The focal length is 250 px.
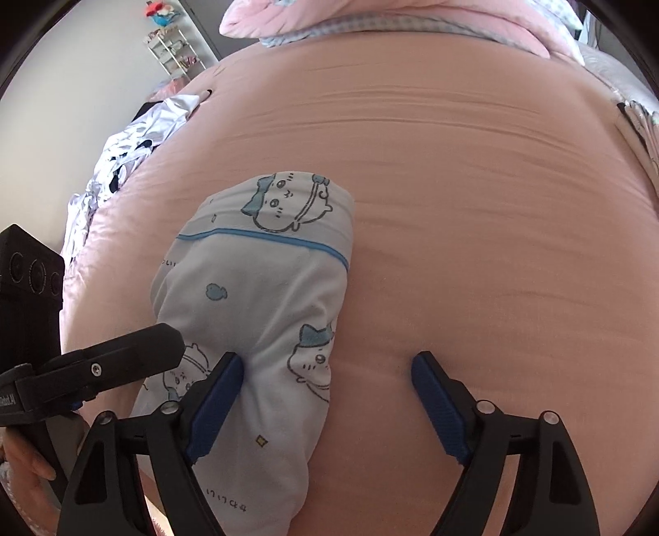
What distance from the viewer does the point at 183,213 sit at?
0.726 ft

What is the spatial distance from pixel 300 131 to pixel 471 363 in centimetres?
24.0

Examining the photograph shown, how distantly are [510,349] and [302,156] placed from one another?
8.04 inches

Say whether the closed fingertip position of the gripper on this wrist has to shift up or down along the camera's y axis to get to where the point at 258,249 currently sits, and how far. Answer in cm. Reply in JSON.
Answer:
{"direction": "up", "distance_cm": 5.4}

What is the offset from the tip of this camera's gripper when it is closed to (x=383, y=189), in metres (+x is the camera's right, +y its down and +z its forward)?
(0.035, -0.101, 0.028)

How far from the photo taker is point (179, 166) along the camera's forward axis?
28.3 cm

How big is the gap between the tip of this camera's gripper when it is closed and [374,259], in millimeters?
58

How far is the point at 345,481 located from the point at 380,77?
1.267 ft

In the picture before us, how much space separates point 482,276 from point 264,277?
109mm

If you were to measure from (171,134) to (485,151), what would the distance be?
561 mm

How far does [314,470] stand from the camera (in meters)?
0.102

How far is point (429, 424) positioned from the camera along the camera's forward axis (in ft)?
0.320

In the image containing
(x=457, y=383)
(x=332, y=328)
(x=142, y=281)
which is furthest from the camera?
(x=142, y=281)

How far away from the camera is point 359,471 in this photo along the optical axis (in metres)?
0.097

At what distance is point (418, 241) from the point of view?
5.31 inches

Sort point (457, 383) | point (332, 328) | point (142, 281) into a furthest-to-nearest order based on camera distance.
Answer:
point (142, 281), point (332, 328), point (457, 383)

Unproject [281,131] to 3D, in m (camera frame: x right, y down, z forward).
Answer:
(-0.050, -0.164, 0.228)

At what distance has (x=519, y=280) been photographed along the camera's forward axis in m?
0.108

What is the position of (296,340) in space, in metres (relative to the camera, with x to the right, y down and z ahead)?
(-0.014, 0.022, 0.104)

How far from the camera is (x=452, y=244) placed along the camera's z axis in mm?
128

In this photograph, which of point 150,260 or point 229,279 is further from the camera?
point 150,260

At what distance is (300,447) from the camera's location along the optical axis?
9.3 cm

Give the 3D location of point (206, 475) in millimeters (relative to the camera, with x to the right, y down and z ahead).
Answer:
(-66, 100, 97)

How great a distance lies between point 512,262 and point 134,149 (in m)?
0.654

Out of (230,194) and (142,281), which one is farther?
(142,281)

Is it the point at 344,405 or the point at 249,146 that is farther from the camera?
the point at 249,146

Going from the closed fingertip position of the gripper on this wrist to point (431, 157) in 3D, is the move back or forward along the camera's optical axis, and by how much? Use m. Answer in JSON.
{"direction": "forward", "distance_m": 0.028}
